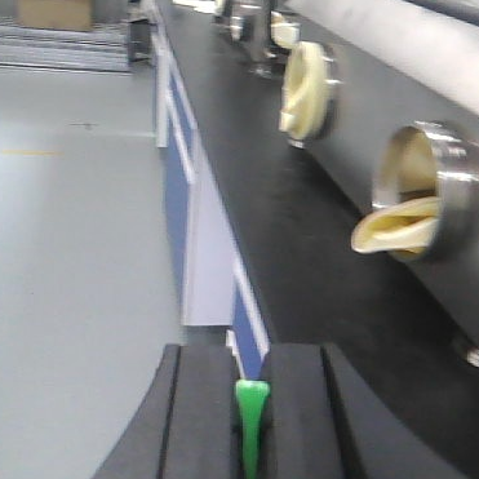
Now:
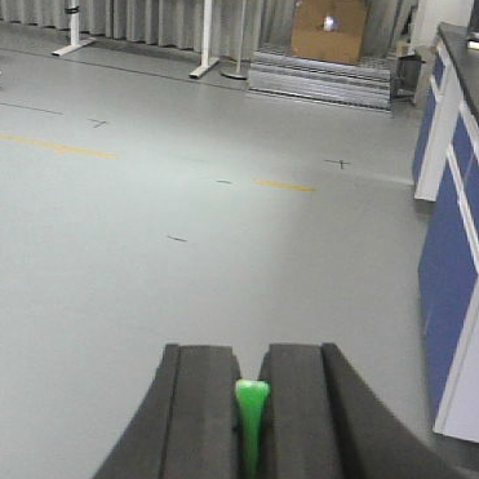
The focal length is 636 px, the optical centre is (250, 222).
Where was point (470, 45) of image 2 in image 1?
[175, 2]
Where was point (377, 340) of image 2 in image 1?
[133, 270]
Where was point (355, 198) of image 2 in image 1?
[103, 154]
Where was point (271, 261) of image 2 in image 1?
[26, 221]
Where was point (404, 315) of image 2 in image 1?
[156, 246]
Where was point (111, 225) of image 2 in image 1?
out of view
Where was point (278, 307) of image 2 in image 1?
[37, 260]
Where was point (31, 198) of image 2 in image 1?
out of view
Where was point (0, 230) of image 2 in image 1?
out of view
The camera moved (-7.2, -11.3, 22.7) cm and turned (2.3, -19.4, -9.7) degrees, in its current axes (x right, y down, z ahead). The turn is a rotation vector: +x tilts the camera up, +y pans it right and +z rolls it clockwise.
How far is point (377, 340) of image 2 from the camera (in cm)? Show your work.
In image 1: (133, 270)
Lens distortion: small
With the camera's turn undone = (133, 270) rotated by (-2.3, 19.4, 9.7) degrees = (341, 293)
Shift in y = 293 - 340 = -47 px
Pixels from centre = 293 - 222 = 71 px
Depth = (focal length * move down - pixels from centre * move ahead) / shift = (636 * (-11.3) - 71 * 22.7) / (-47) = (-7186.8 - 1611.7) / (-47) = -8798.5 / (-47) = 187.2 cm
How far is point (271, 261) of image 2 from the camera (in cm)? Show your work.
In image 1: (26, 221)
Lens distortion: small
With the camera's turn undone = (26, 221) rotated by (-2.3, 19.4, 9.7) degrees = (250, 228)
Shift in y = 228 - 261 = -33 px
Pixels from centre = 228 - 222 = 6 px
Depth = (focal length * move down - pixels from centre * move ahead) / shift = (636 * (-11.3) - 6 * 22.7) / (-33) = (-7186.8 - 136.2) / (-33) = -7323 / (-33) = 221.9 cm
